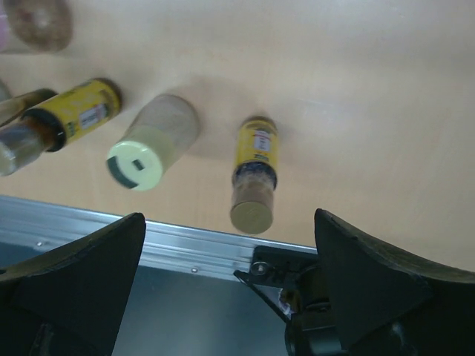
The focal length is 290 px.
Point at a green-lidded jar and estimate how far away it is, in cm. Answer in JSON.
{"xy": [148, 148], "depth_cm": 22.7}
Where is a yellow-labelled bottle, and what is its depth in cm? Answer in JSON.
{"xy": [254, 174], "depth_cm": 21.8}
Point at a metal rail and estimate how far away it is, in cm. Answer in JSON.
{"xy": [185, 245], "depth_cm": 42.2}
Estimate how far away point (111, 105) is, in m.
0.294
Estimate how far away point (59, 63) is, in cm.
30.3
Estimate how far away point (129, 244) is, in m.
0.127
